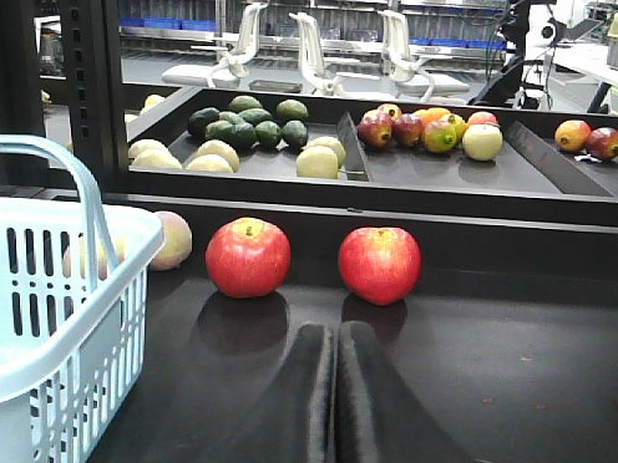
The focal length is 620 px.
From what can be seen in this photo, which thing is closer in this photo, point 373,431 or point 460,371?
point 373,431

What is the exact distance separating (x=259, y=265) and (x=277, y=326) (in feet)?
0.232

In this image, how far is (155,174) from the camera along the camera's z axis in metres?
0.926

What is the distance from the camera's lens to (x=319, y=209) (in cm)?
82.7

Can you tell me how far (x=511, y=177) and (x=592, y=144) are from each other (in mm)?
281

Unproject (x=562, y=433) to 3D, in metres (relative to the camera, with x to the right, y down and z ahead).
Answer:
(0.219, 0.175, 0.534)

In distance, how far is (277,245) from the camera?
27.99 inches

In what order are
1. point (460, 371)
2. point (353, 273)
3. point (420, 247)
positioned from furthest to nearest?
point (420, 247) > point (353, 273) > point (460, 371)

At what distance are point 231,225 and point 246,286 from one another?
3.03 inches

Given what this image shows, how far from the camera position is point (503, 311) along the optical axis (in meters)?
0.732

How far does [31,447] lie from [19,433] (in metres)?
0.018

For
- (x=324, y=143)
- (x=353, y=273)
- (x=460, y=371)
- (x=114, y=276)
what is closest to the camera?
(x=114, y=276)

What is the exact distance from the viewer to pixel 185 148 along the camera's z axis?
130.3 centimetres

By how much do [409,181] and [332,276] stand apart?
444 mm

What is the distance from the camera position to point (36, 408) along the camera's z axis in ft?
1.283

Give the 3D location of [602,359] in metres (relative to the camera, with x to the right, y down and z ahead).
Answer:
(0.308, 0.135, 0.645)

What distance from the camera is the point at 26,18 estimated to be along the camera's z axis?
83.3 centimetres

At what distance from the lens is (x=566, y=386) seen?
598 millimetres

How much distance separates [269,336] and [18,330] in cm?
24.1

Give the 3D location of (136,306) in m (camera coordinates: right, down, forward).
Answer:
(-0.145, 0.063, 0.529)

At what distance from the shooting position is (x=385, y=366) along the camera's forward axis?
0.098 m

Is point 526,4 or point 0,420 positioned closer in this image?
point 0,420
